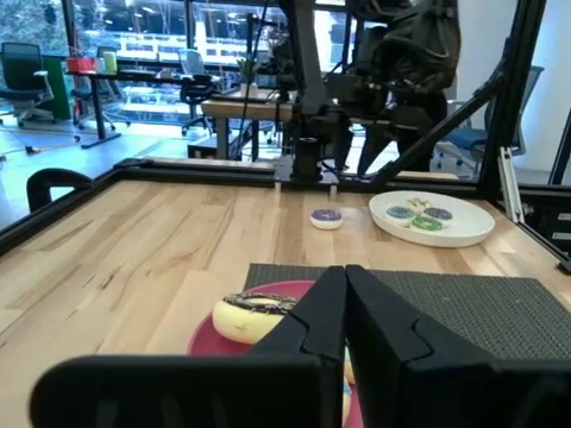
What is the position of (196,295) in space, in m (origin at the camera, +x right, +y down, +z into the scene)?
(-0.093, 0.086, 0.415)

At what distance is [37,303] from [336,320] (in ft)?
1.36

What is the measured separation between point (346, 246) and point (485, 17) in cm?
396.0

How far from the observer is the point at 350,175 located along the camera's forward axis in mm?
772

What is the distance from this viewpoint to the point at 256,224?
23.42 inches

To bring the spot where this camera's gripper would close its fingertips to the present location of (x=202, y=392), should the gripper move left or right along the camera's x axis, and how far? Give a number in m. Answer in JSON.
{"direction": "left", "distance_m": 0.025}

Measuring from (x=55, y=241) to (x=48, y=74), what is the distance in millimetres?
4498

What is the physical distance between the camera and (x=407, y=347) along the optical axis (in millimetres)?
60

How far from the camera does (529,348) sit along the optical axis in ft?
1.12

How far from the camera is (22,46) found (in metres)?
4.10

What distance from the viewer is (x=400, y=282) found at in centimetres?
44.7

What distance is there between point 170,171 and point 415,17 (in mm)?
532

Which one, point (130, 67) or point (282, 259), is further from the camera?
point (130, 67)

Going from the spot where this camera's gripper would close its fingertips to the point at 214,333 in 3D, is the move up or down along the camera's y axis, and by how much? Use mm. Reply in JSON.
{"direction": "down", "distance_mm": 79}

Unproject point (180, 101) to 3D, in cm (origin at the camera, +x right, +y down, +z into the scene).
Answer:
(-105.0, -113.2, 396.9)

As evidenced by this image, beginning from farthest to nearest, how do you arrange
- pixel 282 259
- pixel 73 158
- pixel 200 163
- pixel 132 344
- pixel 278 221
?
pixel 73 158 → pixel 200 163 → pixel 278 221 → pixel 282 259 → pixel 132 344

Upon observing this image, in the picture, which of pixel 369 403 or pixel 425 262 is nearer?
pixel 369 403

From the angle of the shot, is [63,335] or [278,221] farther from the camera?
[278,221]

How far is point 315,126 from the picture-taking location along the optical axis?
2.326ft

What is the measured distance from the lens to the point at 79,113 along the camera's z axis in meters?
4.32

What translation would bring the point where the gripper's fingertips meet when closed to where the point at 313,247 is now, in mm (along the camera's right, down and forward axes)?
(22, 26, 418)

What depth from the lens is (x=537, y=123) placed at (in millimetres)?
3797

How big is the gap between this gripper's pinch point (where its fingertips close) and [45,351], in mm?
325

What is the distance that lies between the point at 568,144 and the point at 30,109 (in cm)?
547.2

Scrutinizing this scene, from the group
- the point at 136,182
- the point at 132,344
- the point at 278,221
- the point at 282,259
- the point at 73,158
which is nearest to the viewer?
the point at 132,344

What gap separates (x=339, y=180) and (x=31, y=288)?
526 mm

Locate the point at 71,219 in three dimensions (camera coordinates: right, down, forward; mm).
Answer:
(-312, 8, 586)
